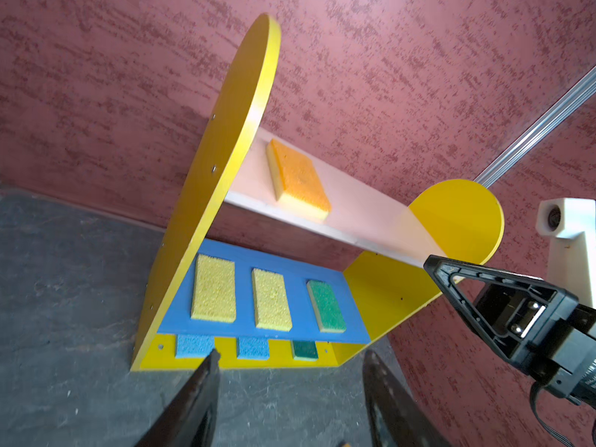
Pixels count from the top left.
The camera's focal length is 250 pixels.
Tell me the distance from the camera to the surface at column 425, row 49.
54.3 cm
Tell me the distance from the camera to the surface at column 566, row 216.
21.2 cm
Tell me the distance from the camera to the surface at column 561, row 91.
69.8 cm
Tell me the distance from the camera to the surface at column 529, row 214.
73.7 cm
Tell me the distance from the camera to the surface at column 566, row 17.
56.8 cm
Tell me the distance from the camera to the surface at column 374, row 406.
8.3 cm
